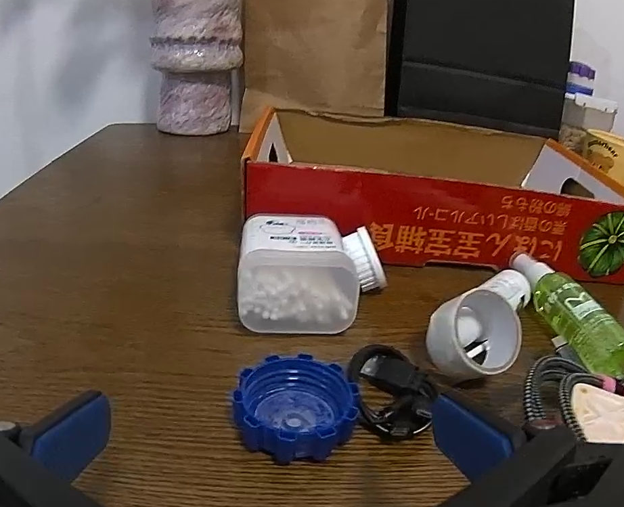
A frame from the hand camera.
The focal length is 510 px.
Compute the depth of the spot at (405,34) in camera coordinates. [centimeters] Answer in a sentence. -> Looking through the camera, the spot at (405,34) is about 62.9 cm away.
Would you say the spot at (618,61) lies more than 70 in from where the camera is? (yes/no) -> no
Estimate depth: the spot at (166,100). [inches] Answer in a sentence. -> Looking through the camera, the spot at (166,100) is about 26.6 in away.
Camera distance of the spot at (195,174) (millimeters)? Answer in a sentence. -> The distance between the lens and the spot at (195,174) is 531 mm.
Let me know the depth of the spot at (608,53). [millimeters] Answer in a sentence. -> The spot at (608,53) is at a depth of 734 mm.
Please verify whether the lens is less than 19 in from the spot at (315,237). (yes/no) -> yes
